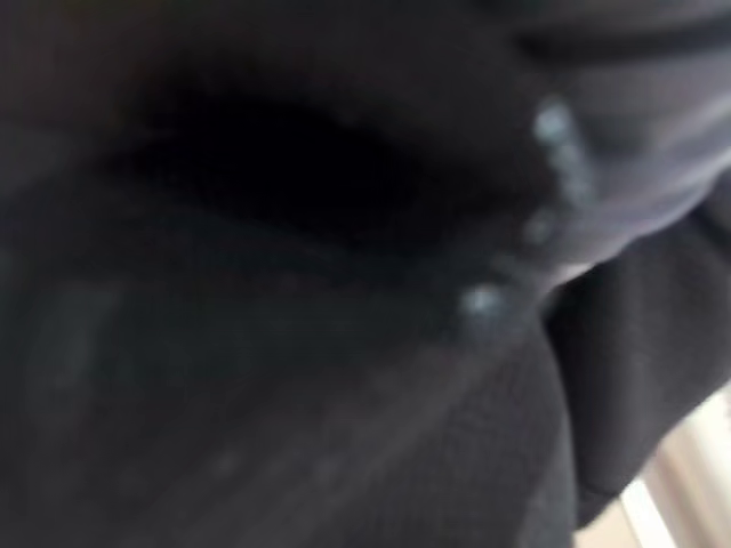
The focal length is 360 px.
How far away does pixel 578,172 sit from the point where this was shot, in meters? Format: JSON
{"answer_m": 0.082}

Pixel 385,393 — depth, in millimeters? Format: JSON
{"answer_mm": 52}

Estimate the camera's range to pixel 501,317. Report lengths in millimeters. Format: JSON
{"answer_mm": 80}

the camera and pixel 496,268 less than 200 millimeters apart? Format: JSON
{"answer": true}

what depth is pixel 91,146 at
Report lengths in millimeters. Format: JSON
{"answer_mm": 55}

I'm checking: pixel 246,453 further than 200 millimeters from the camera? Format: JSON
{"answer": false}

